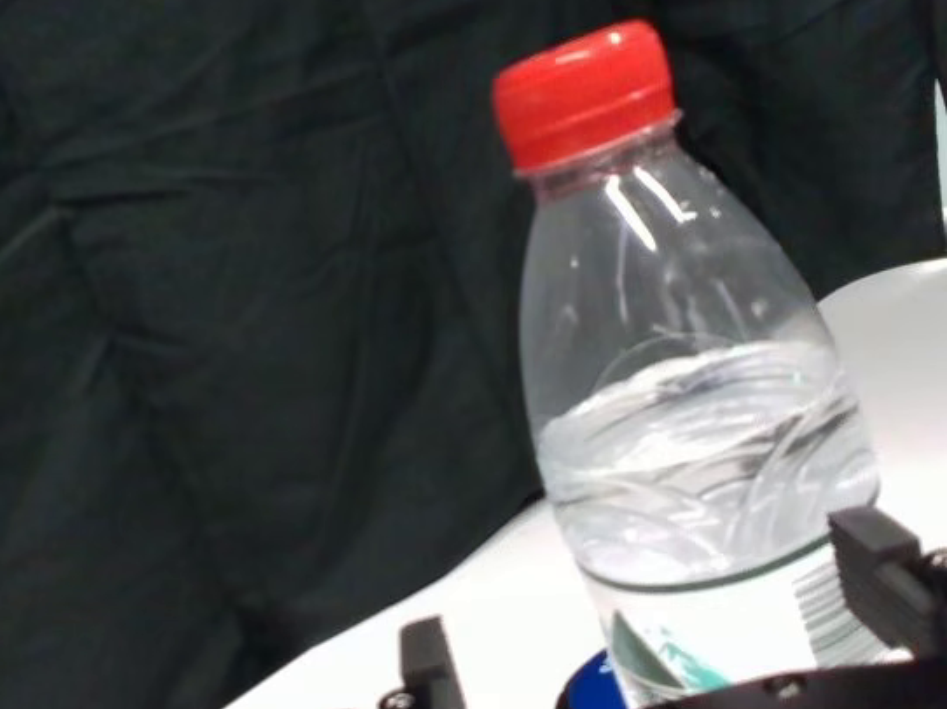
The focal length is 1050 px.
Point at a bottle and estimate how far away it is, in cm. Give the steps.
Pixel: (699, 433)
Opposite edges: (530, 420), (820, 317)
Apparent span = √((820 − 530)² + (420 − 317)²) = 308 px
True span ≈ 6.0 cm
Depth = focal length × true span ÷ apparent span = 1050 × 6.0 ÷ 308 = 20.5 cm
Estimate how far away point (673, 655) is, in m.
0.208
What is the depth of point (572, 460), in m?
0.211
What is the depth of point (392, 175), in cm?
53.7
